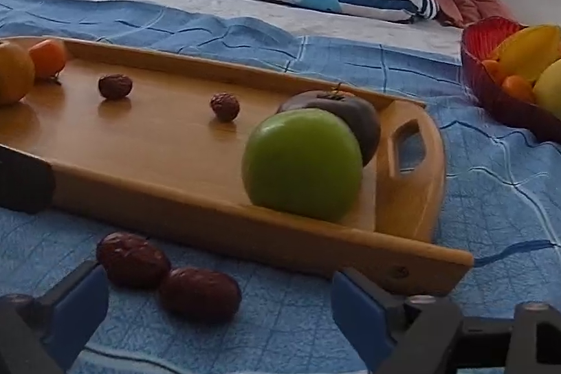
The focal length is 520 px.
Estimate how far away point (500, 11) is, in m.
1.367
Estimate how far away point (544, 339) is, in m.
0.075
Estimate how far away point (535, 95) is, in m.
0.468
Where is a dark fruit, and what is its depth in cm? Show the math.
Pixel: (130, 260)
Edge pixels: (101, 240), (159, 284)
Span in pixels = sqrt((159 - 101)^2 + (284 - 240)^2) = 73 px
Real span ≈ 3.0 cm
Depth = focal length * real span / span in pixels = 520 * 3.0 / 73 = 21.4 cm
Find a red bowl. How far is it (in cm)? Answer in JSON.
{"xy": [481, 37], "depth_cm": 56.8}
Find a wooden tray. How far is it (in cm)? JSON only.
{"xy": [149, 161], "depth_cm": 30.4}
